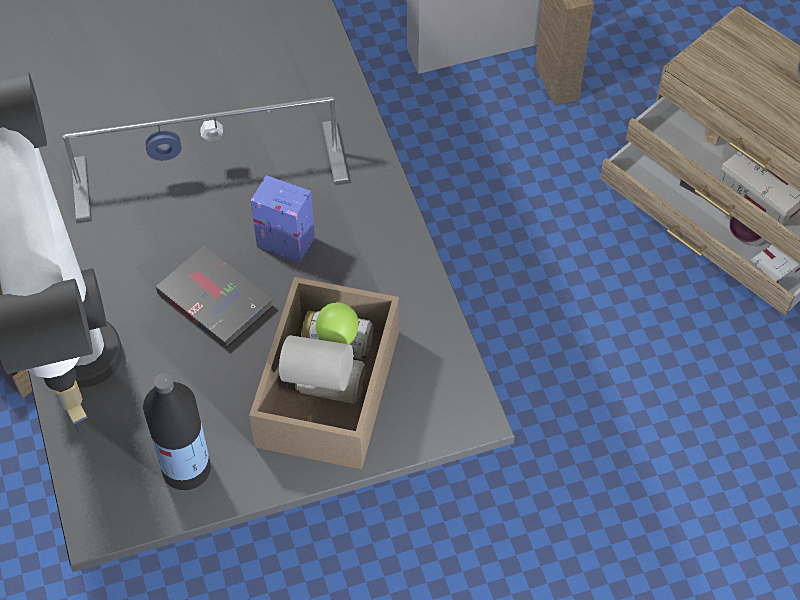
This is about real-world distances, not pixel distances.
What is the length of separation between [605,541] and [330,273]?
1.110 metres

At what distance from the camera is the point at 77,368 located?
2700mm

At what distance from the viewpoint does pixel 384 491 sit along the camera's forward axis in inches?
141.34

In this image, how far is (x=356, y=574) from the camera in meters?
3.470

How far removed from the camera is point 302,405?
2.695m

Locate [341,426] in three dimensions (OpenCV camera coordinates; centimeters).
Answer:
(-10.7, 23.1, 267.1)

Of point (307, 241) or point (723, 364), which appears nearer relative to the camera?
point (307, 241)

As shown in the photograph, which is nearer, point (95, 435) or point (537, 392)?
point (95, 435)

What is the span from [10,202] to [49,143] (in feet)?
3.517

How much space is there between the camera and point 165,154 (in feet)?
9.518

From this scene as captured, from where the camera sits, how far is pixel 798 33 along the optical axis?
14.553 feet

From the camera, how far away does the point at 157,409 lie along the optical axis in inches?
94.29

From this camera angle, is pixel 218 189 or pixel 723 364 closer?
pixel 218 189

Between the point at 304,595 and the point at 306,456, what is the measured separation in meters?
0.910

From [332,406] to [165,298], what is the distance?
1.326ft

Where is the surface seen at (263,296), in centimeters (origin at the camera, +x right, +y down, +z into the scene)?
(-26.2, -0.7, 280.1)

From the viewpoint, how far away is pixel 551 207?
4.071 meters
